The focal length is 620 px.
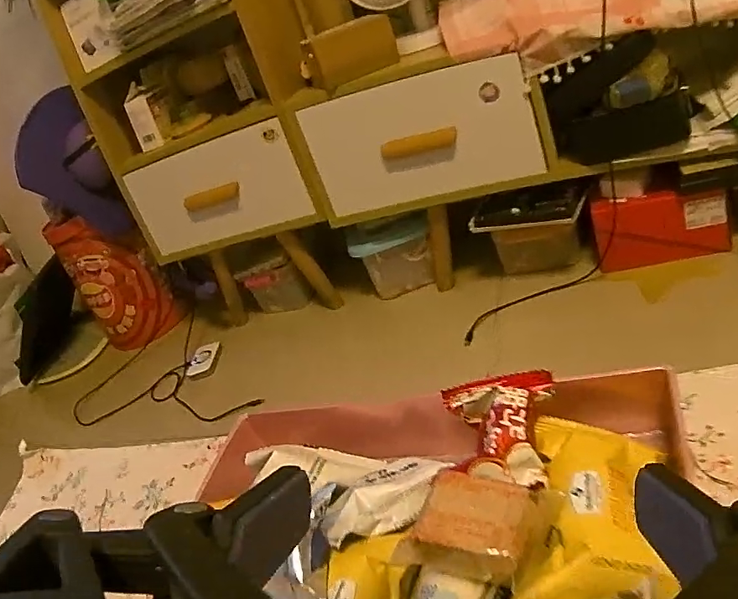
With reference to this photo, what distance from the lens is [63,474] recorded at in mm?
487

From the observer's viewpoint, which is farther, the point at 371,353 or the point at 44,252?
the point at 44,252

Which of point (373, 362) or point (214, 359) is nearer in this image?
point (373, 362)

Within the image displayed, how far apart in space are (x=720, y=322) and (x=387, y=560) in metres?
0.74

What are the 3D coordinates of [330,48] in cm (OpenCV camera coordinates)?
(-6.8, -38.4, 90.7)

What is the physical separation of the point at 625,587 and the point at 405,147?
0.83m

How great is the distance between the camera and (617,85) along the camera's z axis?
31.28 inches

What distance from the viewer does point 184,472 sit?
42.7 cm

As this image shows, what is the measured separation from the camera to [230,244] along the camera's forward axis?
116.0 centimetres

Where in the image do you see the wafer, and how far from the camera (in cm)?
(478, 519), 21.5 cm

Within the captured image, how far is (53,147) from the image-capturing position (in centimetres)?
116.3

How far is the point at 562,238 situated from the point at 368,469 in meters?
0.78

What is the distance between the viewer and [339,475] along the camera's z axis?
0.31 meters

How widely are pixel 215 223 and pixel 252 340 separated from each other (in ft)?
0.82

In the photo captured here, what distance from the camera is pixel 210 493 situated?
13.09 inches

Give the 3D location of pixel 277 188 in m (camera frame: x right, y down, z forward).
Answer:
(-0.161, -0.191, 1.061)

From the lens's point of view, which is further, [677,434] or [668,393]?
[668,393]

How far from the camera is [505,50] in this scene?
2.730 feet
